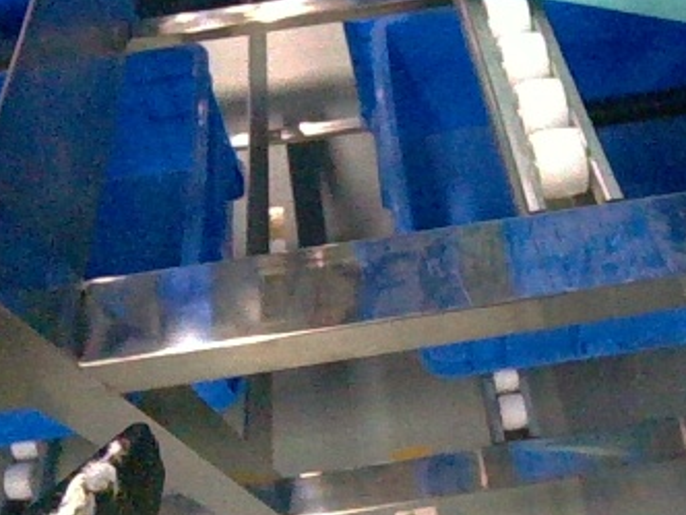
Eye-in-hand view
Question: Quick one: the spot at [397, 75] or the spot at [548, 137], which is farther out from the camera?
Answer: spot at [397, 75]

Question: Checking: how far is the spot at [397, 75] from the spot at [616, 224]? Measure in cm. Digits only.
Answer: 56.3

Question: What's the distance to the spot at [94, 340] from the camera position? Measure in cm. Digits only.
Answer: 32.6

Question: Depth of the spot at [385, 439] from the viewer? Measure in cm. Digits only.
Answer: 90.0

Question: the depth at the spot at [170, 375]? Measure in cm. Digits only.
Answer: 33.7

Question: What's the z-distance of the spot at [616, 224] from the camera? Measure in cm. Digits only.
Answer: 31.9

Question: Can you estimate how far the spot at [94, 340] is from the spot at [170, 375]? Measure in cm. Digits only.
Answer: 3.2

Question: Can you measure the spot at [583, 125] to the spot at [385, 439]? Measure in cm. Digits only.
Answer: 58.6

